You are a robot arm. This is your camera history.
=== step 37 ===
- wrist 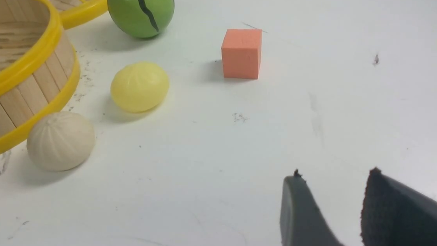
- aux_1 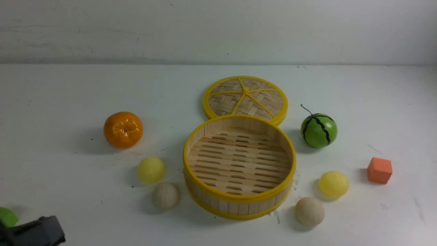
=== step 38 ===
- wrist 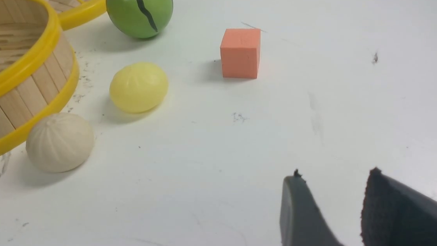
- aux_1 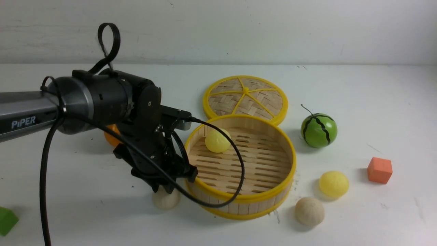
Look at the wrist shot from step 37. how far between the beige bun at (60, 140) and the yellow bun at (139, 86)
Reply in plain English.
approx 7.9 centimeters
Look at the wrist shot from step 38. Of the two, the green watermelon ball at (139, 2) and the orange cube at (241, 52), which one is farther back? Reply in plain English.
the green watermelon ball
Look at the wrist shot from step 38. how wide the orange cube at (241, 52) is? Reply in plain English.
Probably around 3.6 centimeters.
